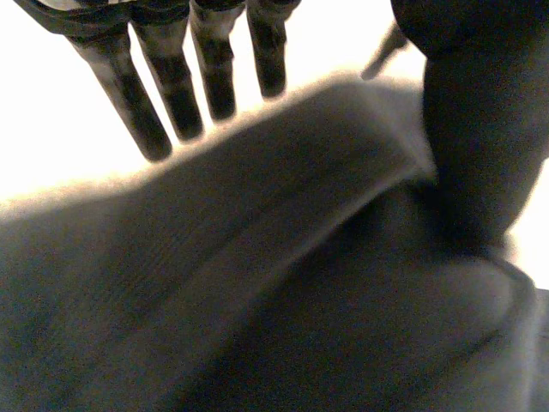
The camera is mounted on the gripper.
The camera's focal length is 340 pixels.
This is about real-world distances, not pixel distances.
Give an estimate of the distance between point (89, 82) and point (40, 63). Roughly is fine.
3 inches
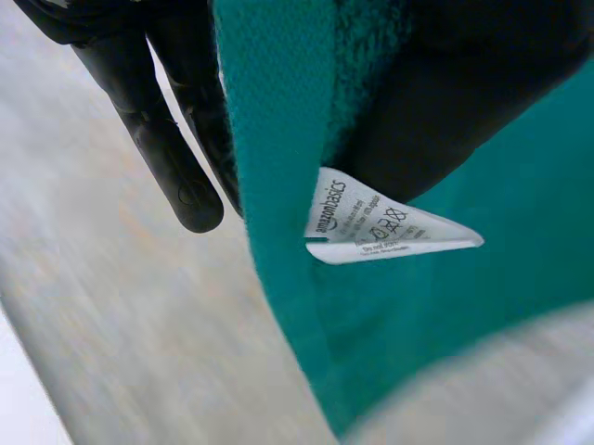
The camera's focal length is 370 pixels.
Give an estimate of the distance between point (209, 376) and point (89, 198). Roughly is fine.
13 inches
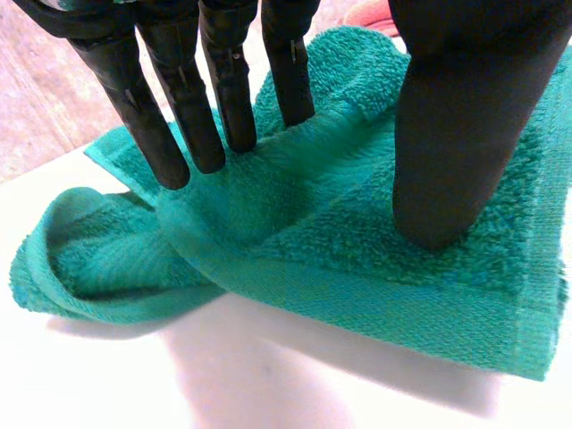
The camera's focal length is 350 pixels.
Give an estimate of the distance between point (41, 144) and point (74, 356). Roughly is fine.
20 inches
